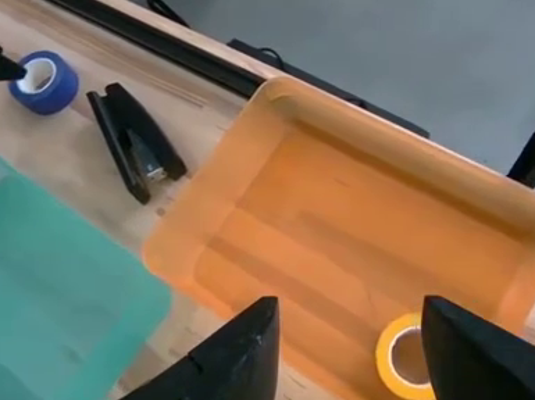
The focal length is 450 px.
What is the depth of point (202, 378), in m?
0.067
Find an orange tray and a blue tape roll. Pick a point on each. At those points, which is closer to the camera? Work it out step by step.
Orange tray: at (335, 215), depth ~ 39.0 cm
Blue tape roll: at (45, 90), depth ~ 44.9 cm
Depths: 39.0 < 44.9
Closer: orange tray
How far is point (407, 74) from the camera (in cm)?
144.3
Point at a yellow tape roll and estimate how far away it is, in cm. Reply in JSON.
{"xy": [403, 368], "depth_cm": 34.1}
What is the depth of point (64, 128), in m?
0.462
